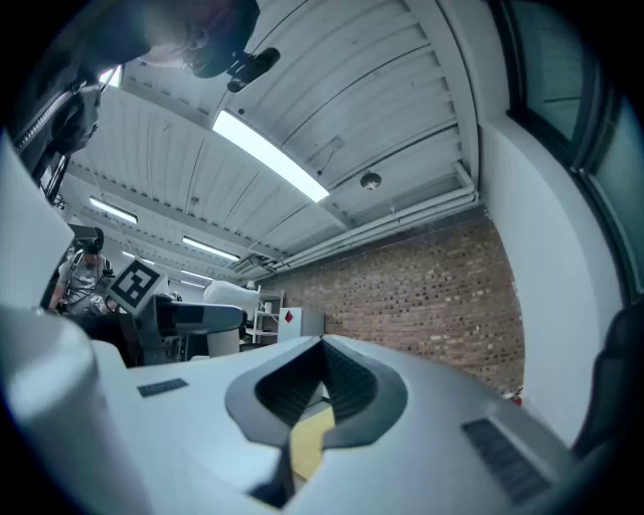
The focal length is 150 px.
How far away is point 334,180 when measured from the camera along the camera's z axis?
1.674 m

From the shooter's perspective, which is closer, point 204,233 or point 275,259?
point 204,233

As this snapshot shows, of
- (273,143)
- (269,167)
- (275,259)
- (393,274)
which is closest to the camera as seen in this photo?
(273,143)

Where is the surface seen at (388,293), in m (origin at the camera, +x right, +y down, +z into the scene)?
(0.849, 0.437, 1.875)

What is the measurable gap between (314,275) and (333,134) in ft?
7.421

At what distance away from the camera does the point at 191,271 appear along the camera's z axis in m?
4.153

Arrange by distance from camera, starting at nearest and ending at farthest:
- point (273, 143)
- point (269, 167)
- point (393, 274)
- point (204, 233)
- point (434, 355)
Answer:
point (273, 143) → point (269, 167) → point (434, 355) → point (393, 274) → point (204, 233)

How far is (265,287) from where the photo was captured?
157.47 inches

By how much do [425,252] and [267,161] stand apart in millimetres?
1993

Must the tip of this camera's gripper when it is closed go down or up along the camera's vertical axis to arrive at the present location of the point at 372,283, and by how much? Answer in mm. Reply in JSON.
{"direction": "down", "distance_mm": 276}

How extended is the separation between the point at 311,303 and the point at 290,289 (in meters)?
0.743

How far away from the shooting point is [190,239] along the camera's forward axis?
87.79 inches

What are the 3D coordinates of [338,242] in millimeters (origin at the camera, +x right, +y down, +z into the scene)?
(227, -258, 2314)

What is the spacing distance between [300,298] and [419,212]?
8.086 ft

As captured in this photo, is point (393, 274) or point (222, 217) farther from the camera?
point (222, 217)

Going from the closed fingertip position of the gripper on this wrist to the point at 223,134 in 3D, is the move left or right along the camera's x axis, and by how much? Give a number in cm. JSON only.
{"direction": "left", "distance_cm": 74.8}

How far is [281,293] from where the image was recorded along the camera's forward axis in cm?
328.4

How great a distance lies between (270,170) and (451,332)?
2.556m

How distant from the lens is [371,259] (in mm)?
2195

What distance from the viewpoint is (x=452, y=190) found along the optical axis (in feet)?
5.232

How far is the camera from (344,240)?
2258mm

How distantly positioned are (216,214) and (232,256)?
94.5cm

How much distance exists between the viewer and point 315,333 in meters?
2.120

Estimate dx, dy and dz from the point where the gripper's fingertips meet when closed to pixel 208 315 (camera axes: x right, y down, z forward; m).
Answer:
(-0.116, 0.007, 0.029)

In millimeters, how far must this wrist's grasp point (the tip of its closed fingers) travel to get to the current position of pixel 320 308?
2549

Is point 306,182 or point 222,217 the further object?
point 222,217

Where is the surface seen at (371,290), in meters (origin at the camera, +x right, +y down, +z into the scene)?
(0.669, 0.425, 2.048)
